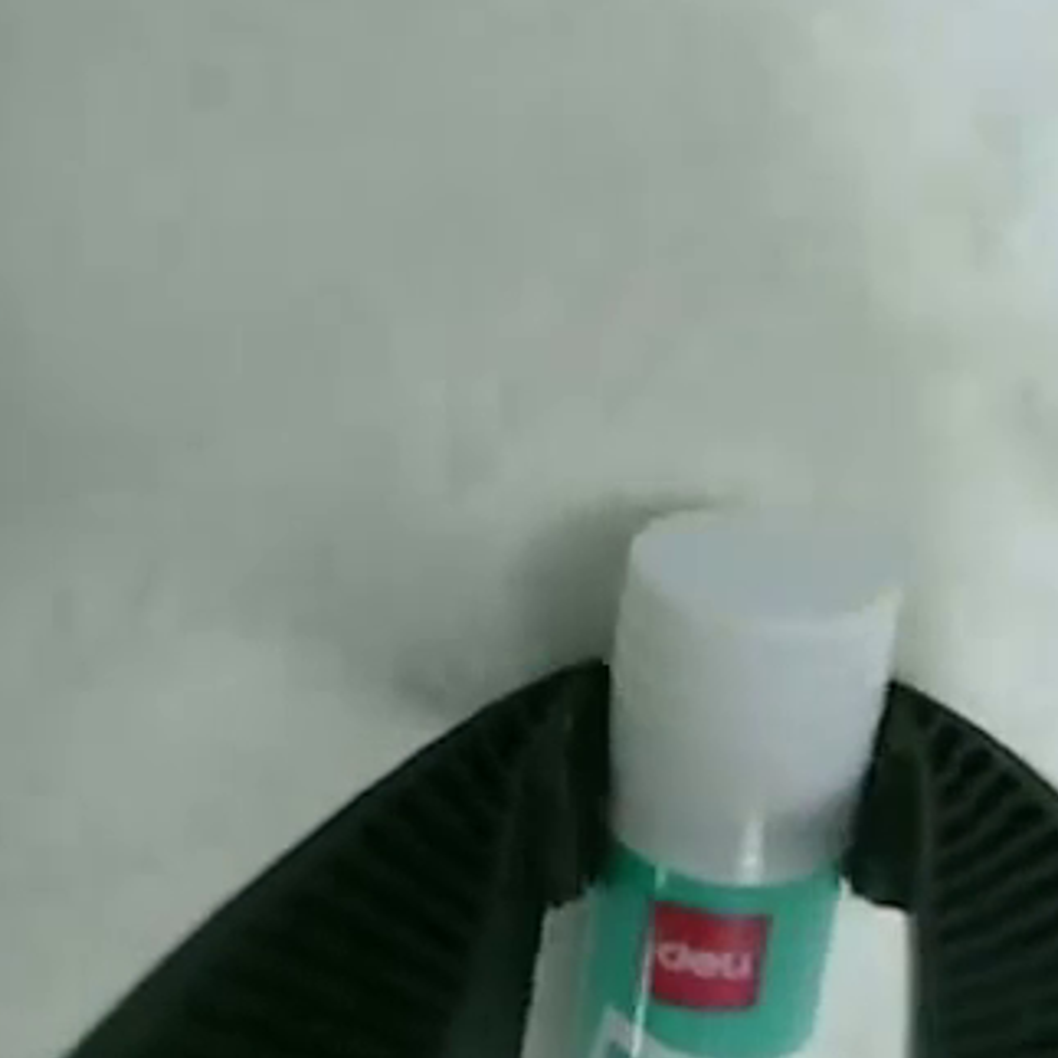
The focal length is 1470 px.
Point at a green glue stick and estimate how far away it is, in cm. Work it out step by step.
Pixel: (725, 682)
Endpoints: (602, 881), (832, 916)
Span in the image = √((832 - 602)² + (916 - 881)²) = 233 px
Physical span ≈ 1.9 cm
Distance = focal length × physical span / span in the image = 1470 × 1.9 / 233 = 12.0 cm
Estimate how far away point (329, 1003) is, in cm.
9.0
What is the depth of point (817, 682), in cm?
11.0
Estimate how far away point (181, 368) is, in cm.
12.6
